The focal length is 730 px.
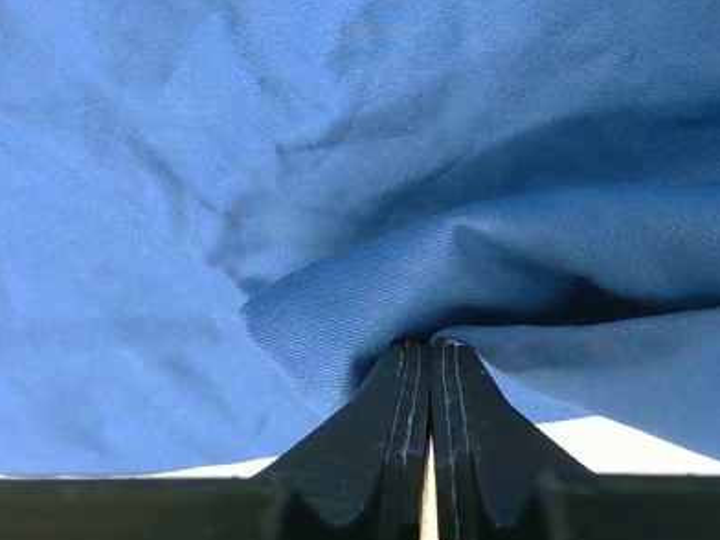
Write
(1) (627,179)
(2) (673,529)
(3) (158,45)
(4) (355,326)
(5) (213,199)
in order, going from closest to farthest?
(2) (673,529) < (4) (355,326) < (1) (627,179) < (3) (158,45) < (5) (213,199)

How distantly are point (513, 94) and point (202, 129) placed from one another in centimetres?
8.7

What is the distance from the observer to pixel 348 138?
191mm

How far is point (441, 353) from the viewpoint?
5.24 inches

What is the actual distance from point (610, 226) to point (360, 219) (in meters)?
0.074

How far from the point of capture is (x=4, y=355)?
245 mm

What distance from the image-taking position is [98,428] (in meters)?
0.262

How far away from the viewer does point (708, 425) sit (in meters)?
0.170

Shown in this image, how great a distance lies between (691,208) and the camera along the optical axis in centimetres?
14.7

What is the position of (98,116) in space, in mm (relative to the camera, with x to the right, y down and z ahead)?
(-73, -43, 209)

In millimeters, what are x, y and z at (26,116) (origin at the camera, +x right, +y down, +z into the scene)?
(-92, -43, 210)

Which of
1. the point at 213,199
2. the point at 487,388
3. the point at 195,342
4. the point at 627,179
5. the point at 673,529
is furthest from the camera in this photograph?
the point at 195,342

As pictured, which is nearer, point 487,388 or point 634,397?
point 487,388

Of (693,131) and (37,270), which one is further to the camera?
(37,270)

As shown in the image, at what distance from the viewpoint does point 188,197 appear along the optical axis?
0.715 ft

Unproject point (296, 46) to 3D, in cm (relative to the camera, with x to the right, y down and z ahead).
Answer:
(-1.6, -5.6, 18.2)

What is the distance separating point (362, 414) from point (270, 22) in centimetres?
11.7

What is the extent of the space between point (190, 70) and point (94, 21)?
2.7 centimetres

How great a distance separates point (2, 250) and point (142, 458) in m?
0.089

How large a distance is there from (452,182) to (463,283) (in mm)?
43

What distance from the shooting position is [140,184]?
0.718ft

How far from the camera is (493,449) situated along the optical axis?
0.279 feet
